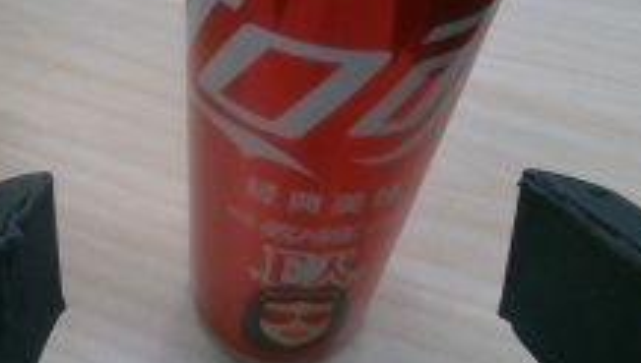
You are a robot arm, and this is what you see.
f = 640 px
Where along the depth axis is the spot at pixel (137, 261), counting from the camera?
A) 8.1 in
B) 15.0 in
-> A)
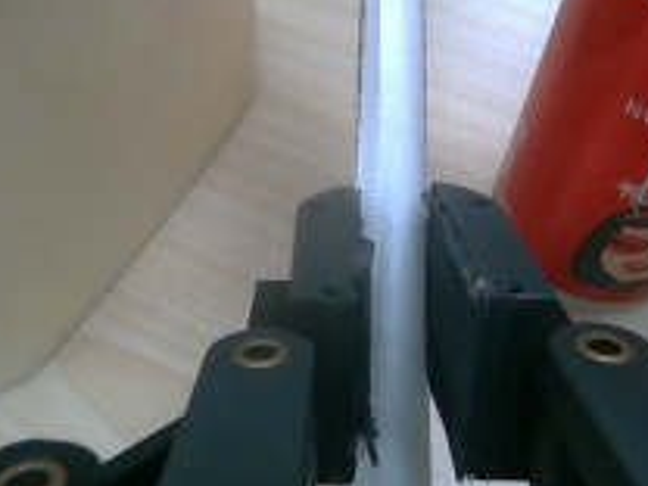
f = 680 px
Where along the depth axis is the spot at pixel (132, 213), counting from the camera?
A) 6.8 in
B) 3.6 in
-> A)
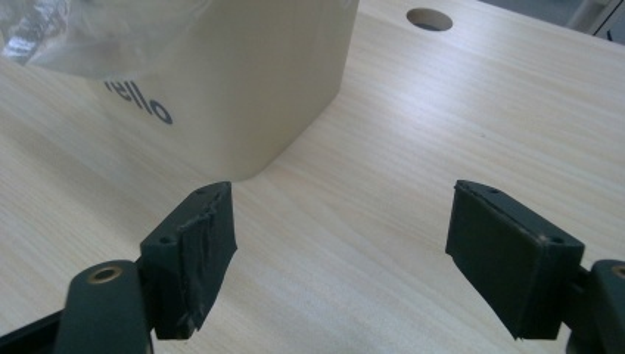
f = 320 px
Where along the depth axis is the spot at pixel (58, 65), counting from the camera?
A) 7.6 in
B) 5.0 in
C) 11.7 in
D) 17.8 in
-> B)
